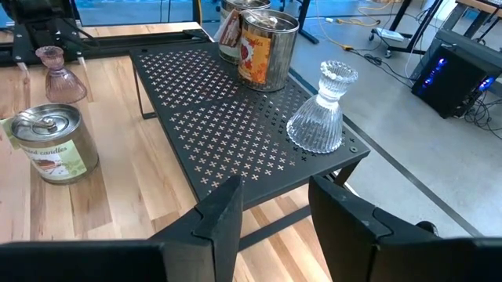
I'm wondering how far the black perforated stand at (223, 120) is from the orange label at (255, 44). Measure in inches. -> 4.2in.
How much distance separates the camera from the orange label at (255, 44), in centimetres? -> 32.3cm.
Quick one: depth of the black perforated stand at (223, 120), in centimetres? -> 30.9cm.
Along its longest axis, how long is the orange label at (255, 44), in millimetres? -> 60mm.
